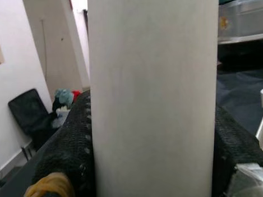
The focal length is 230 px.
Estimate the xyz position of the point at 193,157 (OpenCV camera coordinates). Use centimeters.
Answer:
(1.6, 1.4, 5.8)

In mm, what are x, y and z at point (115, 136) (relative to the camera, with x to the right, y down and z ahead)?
(-4, 9, 57)

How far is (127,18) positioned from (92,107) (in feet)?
0.083

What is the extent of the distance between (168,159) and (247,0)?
926 mm

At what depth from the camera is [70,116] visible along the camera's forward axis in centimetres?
7.2

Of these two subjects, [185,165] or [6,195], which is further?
[6,195]

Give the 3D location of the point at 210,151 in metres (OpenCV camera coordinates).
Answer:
(0.021, 0.014, 0.063)

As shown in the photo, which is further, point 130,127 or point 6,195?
point 6,195

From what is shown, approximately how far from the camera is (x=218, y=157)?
0.064 m

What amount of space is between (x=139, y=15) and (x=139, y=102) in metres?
0.020

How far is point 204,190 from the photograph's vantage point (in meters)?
0.063

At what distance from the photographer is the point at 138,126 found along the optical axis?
55mm

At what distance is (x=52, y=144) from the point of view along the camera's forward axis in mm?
62

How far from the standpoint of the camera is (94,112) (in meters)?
0.061

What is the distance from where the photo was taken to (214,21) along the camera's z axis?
5.8cm

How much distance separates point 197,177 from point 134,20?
0.043 metres

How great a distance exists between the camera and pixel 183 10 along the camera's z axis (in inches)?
2.04

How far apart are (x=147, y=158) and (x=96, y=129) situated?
0.016 m

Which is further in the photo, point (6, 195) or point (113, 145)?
point (6, 195)

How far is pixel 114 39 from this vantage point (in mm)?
54
